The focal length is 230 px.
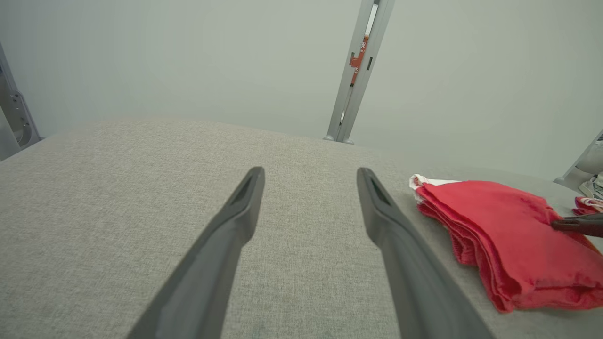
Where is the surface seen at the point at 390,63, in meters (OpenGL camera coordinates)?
(0.255, 0.284, -0.656)

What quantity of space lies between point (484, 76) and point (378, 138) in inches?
14.06

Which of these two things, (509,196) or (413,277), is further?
(509,196)

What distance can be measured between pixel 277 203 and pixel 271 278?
8.6 cm

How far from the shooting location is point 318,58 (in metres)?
0.649

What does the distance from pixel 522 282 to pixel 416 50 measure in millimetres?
632

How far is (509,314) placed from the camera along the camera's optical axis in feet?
0.642

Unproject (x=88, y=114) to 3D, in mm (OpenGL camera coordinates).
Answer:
(-691, 153, -715)

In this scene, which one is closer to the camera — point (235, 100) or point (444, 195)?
point (444, 195)

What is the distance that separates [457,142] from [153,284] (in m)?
0.922

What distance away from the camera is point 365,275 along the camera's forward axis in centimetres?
20.4

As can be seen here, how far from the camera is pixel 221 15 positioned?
0.591m

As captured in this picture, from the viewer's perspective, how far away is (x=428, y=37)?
2.039 ft

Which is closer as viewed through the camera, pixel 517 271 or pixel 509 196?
pixel 517 271

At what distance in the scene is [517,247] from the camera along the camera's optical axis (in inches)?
8.23

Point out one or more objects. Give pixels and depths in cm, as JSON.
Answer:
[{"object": "garment", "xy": [499, 231], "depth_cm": 22.0}]

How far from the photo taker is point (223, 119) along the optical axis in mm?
737

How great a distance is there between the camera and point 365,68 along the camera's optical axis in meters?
0.662
